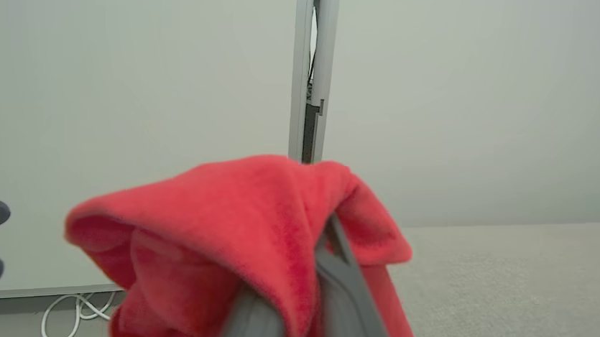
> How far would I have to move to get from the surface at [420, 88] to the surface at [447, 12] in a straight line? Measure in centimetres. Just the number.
15.1
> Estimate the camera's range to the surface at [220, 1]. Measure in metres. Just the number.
0.635
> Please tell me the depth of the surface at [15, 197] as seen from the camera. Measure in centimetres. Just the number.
67.4
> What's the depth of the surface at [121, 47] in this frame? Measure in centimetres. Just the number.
62.9
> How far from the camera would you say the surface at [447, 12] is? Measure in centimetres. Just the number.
70.9
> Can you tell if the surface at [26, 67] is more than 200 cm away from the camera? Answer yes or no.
no
